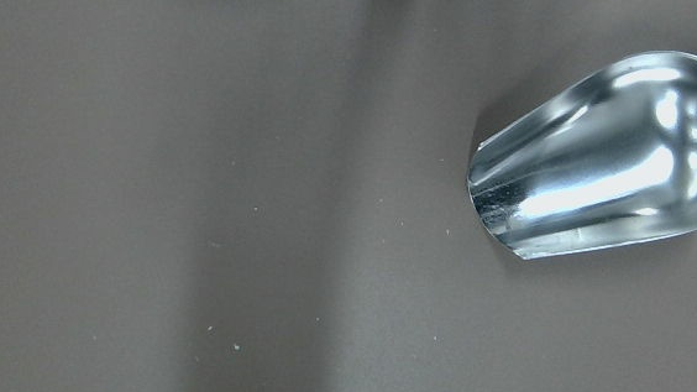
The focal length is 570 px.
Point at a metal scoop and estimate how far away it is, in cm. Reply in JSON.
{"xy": [642, 153], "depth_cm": 31.0}
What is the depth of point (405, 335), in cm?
33.7
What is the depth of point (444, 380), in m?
0.337
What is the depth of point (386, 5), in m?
0.339
